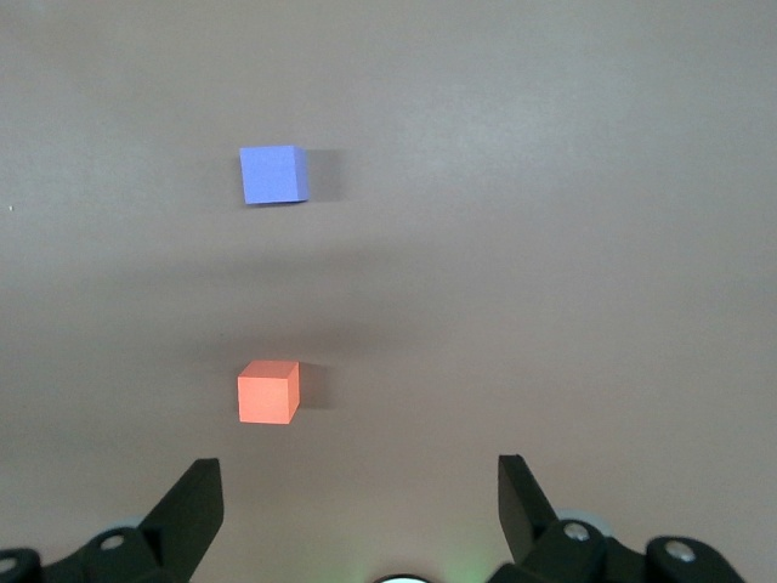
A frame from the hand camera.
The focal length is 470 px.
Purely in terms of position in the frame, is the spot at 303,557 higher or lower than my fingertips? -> lower
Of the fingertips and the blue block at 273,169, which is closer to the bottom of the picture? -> the fingertips
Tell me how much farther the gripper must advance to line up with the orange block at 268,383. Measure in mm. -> roughly 396mm
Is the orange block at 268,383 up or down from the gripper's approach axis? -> down
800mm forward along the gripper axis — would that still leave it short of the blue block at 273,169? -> no
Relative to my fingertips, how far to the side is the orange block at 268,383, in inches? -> left 5in
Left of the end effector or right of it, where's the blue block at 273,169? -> left
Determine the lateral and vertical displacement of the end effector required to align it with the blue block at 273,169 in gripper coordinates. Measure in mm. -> left 114mm, up 153mm
